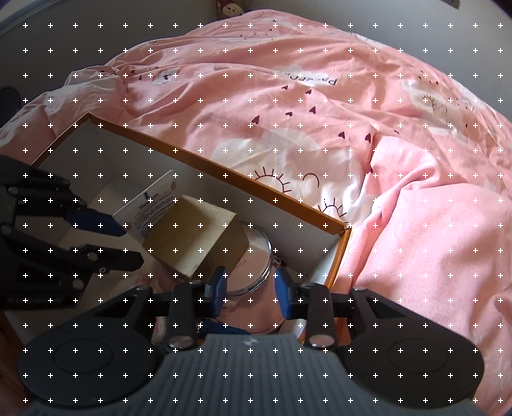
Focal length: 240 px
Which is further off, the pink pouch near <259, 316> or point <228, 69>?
Point <228, 69>.

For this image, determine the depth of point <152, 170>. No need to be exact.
Approximately 0.24 metres.

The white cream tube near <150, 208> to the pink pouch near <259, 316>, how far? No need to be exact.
Approximately 0.13 metres.

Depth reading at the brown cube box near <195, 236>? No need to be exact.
Approximately 0.17 metres.

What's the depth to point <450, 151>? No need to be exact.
Approximately 0.37 metres.

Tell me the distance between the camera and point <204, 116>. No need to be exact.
Approximately 0.33 metres.

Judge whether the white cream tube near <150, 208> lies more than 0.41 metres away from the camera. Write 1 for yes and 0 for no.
0

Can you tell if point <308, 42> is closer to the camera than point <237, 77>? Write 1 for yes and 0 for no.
0

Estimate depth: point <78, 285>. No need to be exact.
Approximately 0.11 metres.

